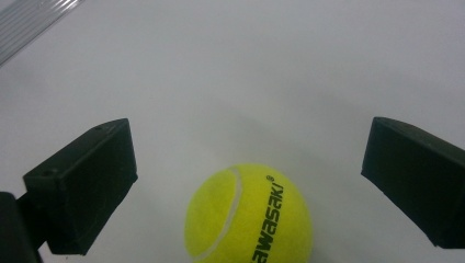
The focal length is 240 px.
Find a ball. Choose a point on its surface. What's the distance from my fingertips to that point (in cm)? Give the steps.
Where the fingertips would meet: pixel (250, 145), depth ≈ 11.2 cm
Ball: pixel (249, 215), depth ≈ 10.1 cm
Forward = object depth - fingertip depth = 10.1 - 11.2 = -1.1 cm
Right of the fingertips ≈ -0.1 cm
Down from the fingertips ≈ 2.9 cm
Total distance = √(forward² + right² + down²) = √((-1.1)² + (-0.1)² + 2.9²) = 3.1 cm
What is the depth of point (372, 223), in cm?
14.7
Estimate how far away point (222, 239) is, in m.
0.100
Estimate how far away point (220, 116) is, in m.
0.198
